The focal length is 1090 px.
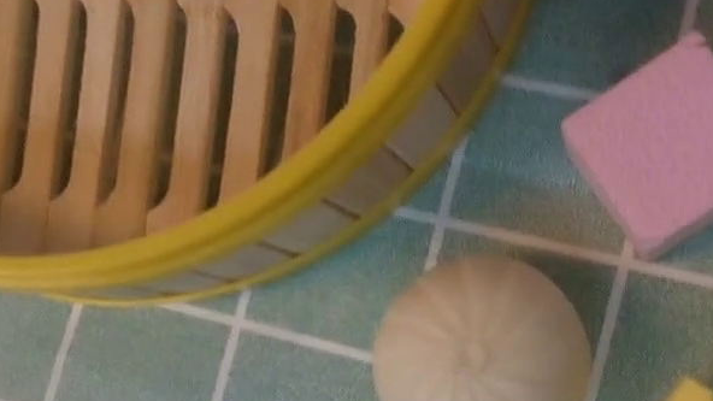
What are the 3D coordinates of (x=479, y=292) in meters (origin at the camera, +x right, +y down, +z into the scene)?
(0.028, 0.021, 0.249)

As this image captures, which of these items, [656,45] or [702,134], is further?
[656,45]

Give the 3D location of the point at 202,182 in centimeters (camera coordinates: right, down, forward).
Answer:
(-3.9, -0.5, 27.9)

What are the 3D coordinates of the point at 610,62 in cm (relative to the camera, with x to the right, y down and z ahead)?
(6.5, -3.5, 28.5)

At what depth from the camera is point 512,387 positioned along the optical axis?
241 mm

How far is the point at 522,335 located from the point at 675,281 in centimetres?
5.2

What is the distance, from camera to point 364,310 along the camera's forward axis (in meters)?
0.291

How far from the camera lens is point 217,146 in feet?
0.936

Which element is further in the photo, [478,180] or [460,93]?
[478,180]

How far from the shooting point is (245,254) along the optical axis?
0.857 ft

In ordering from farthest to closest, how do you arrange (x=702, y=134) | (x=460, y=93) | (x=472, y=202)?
(x=472, y=202)
(x=460, y=93)
(x=702, y=134)

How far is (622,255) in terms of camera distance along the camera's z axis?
0.908 feet

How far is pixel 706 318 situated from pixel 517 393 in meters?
0.059

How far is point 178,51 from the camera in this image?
0.947ft

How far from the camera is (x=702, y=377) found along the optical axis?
0.878ft

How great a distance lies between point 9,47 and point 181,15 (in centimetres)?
4.8

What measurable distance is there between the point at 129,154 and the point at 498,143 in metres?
0.096

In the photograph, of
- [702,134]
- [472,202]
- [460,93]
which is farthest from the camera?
[472,202]

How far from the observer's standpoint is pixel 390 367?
0.253 metres

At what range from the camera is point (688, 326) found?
0.270 metres

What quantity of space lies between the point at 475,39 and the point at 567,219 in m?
0.056

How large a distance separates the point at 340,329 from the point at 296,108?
6.1 centimetres

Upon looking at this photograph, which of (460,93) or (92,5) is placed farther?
(92,5)
